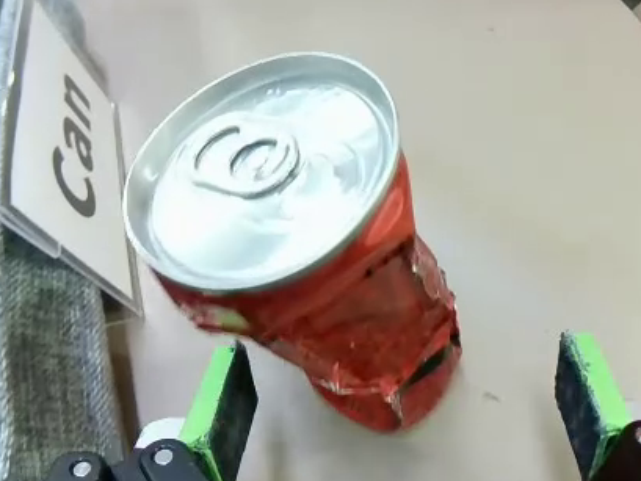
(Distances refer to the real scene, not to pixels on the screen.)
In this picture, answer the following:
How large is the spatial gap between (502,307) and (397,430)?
0.194 feet

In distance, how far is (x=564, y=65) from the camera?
0.841 ft

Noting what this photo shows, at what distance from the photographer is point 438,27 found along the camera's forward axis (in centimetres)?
27.6

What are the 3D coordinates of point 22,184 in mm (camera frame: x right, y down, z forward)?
(-91, -16, 156)

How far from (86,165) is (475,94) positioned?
17.2 centimetres

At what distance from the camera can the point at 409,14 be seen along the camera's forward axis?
282 millimetres

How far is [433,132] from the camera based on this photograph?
0.24m

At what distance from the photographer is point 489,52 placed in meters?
0.26

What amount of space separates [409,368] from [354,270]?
0.07 m

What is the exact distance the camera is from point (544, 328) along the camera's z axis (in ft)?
0.63

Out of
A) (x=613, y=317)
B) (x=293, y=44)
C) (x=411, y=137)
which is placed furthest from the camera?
(x=293, y=44)

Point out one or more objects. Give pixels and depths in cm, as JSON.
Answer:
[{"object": "red can", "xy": [296, 249], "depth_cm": 8.8}, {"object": "Can basket", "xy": [19, 442], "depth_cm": 11.9}]

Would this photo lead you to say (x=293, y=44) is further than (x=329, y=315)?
Yes

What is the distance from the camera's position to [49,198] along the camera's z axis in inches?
6.66

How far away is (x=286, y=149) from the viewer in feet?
0.32

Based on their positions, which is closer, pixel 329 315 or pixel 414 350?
pixel 329 315

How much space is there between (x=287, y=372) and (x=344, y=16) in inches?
7.47

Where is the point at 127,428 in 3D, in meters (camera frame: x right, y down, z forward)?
(-0.070, 0.067, 0.188)
